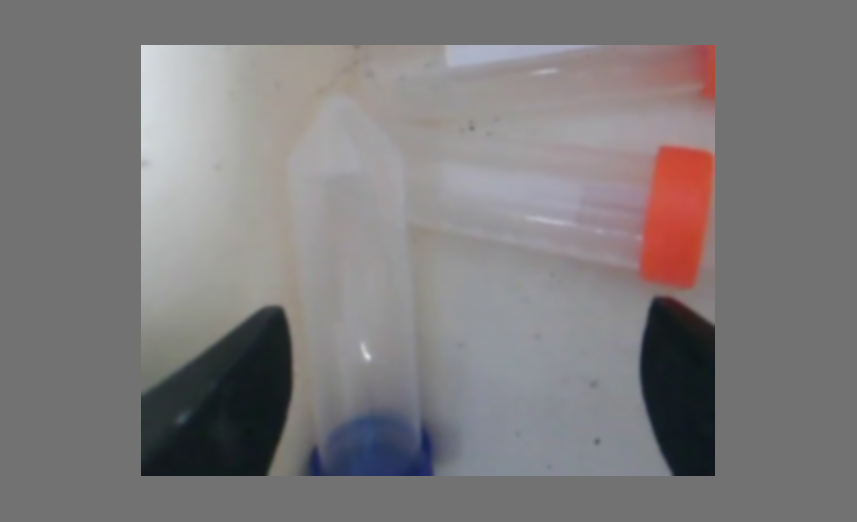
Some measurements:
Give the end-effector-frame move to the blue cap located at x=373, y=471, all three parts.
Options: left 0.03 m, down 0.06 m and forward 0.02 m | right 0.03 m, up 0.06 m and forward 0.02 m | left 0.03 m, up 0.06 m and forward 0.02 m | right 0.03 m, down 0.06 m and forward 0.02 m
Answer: left 0.03 m, down 0.06 m and forward 0.02 m
